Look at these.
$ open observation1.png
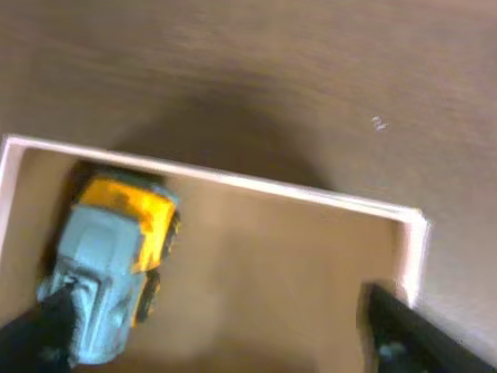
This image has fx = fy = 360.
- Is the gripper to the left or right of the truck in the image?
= right
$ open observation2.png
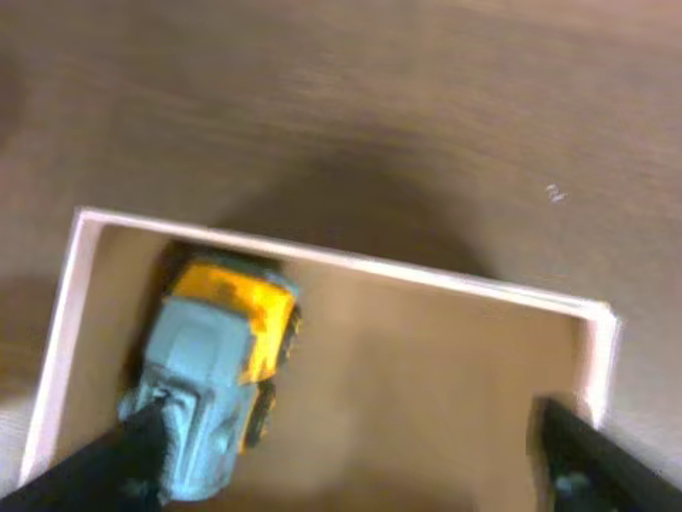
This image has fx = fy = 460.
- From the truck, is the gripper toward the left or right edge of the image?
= right
